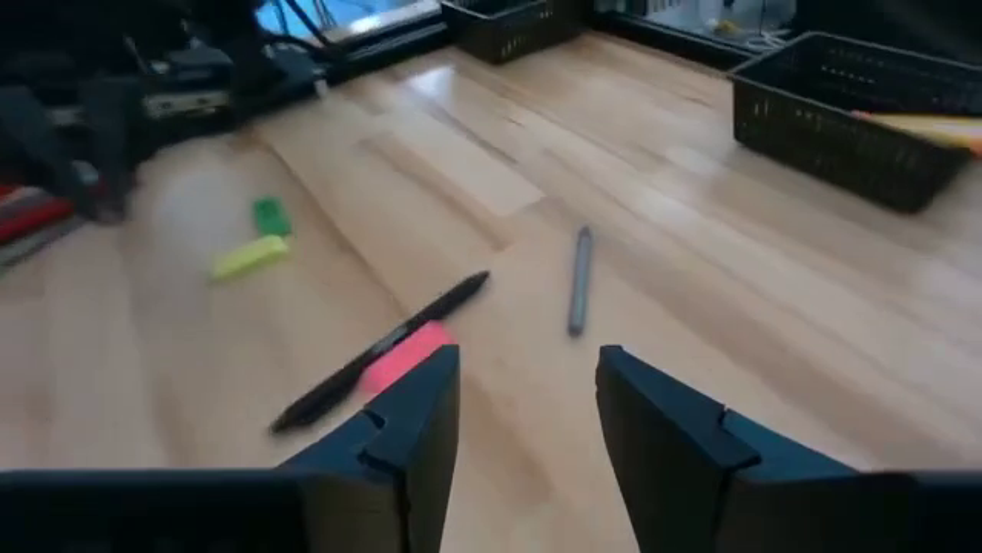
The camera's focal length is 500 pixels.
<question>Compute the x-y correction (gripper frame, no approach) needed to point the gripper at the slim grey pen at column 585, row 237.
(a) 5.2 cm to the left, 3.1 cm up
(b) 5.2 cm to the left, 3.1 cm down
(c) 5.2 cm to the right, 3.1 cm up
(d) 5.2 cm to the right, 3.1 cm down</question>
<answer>d</answer>
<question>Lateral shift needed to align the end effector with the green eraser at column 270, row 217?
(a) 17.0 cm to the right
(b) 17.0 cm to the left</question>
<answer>b</answer>
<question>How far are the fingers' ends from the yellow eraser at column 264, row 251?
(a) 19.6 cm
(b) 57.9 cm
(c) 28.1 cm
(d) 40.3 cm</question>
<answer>c</answer>
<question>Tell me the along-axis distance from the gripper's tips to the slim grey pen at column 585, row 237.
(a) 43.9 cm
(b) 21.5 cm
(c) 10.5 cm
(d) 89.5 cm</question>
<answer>b</answer>
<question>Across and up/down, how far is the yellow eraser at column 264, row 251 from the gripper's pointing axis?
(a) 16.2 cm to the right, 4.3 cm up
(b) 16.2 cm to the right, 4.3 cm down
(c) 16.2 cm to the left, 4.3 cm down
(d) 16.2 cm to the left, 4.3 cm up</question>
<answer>c</answer>
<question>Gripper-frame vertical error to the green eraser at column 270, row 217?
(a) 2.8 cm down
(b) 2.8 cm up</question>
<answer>a</answer>
